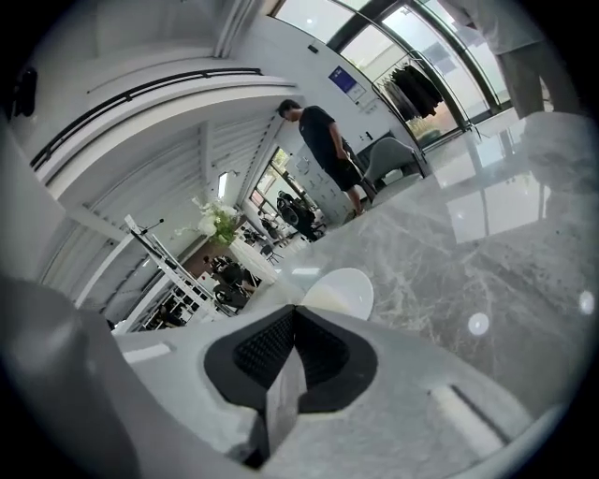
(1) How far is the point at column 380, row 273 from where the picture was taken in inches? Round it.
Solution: Looks like 8 in.
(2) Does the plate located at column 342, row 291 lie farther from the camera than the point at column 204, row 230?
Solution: No
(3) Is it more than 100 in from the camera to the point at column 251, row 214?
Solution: Yes
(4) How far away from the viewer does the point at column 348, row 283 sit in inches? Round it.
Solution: I'd say 10 in.
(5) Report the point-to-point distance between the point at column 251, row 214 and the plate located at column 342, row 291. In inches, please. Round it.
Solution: Estimated: 211 in.
